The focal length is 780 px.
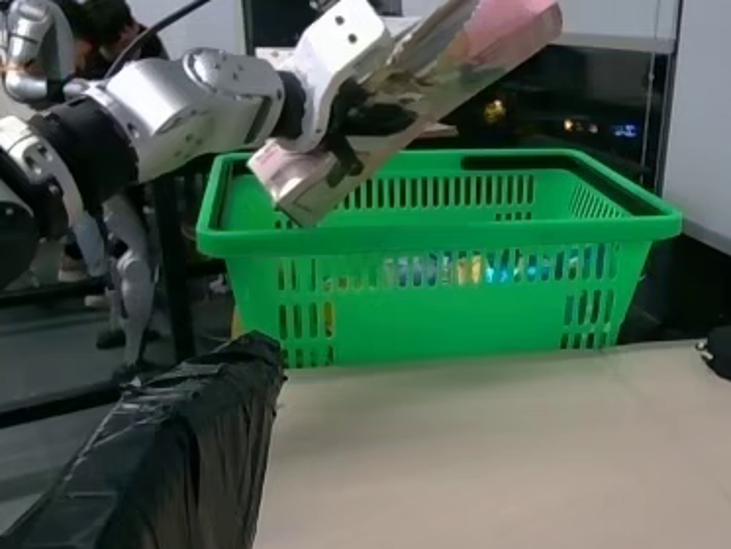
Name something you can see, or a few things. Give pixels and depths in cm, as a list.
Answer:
- long pink-and-white carton [473, 26]: 51.5 cm
- green basket [432, 255]: 61.5 cm

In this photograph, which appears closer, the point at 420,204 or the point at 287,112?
the point at 287,112

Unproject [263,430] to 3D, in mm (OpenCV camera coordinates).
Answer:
(-12, 19, 96)

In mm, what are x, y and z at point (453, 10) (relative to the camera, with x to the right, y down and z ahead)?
(58, -170, 507)

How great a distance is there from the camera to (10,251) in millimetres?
394

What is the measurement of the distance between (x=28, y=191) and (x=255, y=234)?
0.192 meters

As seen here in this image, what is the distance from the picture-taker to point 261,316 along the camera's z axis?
63.1 centimetres

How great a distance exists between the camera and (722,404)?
558 millimetres

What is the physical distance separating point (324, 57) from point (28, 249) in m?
0.217

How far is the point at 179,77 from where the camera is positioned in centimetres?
45.9

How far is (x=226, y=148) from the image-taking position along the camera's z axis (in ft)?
1.593

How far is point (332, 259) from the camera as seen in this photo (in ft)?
1.993

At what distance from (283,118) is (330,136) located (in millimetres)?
39

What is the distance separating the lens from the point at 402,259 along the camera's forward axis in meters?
0.614

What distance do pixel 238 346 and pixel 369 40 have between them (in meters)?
0.422

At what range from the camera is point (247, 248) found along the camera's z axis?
0.578 m
